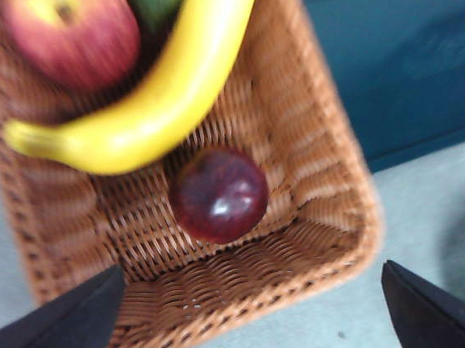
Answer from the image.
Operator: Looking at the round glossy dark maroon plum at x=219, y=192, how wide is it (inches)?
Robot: roughly 2.2 inches
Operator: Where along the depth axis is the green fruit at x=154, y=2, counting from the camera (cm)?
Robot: Somewhere near 23.2 centimeters.
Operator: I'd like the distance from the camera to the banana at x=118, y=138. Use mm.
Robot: 215 millimeters or so.
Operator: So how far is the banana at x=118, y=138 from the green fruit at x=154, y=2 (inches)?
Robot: Best guess: 3.5 inches.
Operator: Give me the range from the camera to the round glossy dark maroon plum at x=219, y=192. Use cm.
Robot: Approximately 20.7 centimeters.
